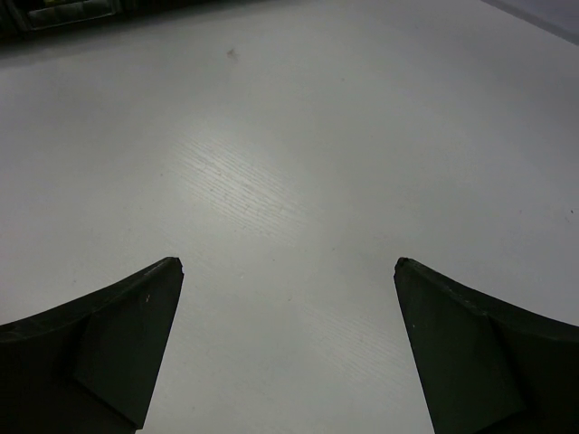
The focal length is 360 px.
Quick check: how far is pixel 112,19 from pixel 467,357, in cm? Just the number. 50.4
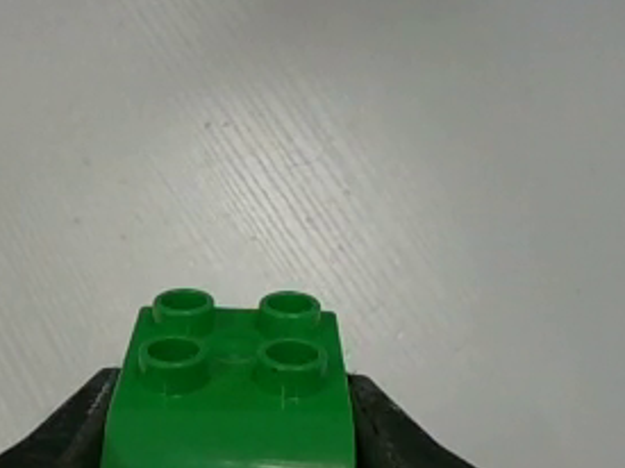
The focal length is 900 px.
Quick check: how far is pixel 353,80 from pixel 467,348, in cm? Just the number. 12.4
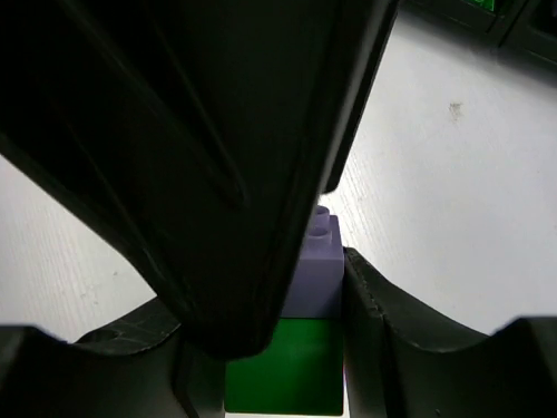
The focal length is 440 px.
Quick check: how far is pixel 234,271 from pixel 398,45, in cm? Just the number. 40.8
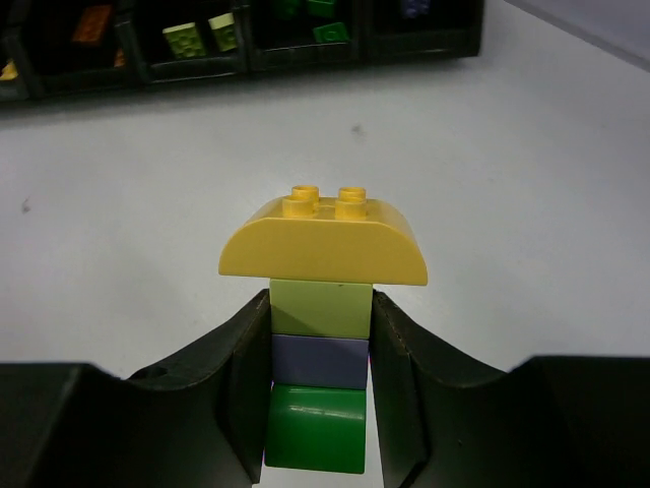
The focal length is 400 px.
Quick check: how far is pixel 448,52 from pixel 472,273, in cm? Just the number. 23.3
